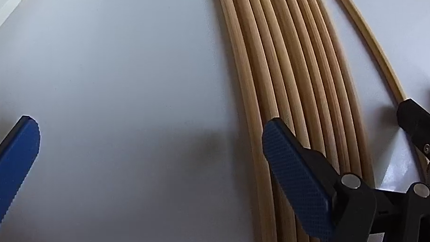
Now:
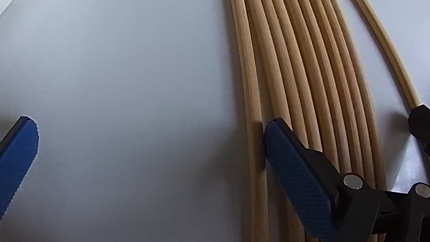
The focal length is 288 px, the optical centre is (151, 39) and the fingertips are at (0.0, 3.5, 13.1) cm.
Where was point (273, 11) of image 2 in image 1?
[263, 15]
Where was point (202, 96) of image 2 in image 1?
[199, 96]
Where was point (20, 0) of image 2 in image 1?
[26, 2]
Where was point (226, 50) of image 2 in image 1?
[221, 52]
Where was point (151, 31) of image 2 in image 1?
[150, 34]
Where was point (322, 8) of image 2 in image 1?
[310, 11]
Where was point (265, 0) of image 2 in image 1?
[255, 5]
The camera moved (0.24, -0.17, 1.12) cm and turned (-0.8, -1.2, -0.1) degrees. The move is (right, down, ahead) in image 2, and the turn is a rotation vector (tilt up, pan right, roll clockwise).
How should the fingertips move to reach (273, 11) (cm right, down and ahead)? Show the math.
Match in image 1: (263, 15)
Lens distortion: small
With the camera's turn undone = (263, 15) rotated by (0.8, 1.2, 0.1) degrees = (270, 11)
Parallax in x = 270 − 273 = -3 px, too small to triangulate
Depth ≈ 14.5 cm
Right of the camera ≈ 6.6 cm
Down from the camera ≈ -1.5 cm
From the fingertips = (right, down, depth) − fingertips = (6.6, -1.5, 14.5) − (0.0, 3.5, 13.1) = (6.6, -5.0, 1.4) cm
If I closed now, would that point be between the fingertips? no
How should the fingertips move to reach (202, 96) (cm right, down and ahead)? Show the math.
Match in image 1: (199, 96)
Lens distortion: small
With the camera's turn undone = (199, 96) rotated by (0.8, 1.2, 0.1) degrees = (205, 92)
Parallax in y = 92 − 96 = -4 px, too small to triangulate
Depth ≈ 12.6 cm
Right of the camera = (x − centre x) × depth / focal length = (202 − 151) × 12.6 / 288 = 2.2 cm
Down from the camera = (y − centre y) × depth / focal length = (96 − 39) × 12.6 / 288 = 2.5 cm
From the fingertips = (right, down, depth) − fingertips = (2.2, 2.5, 12.6) − (0.0, 3.5, 13.1) = (2.2, -1.0, -0.5) cm
If I closed now, would that point be between the fingertips? maybe
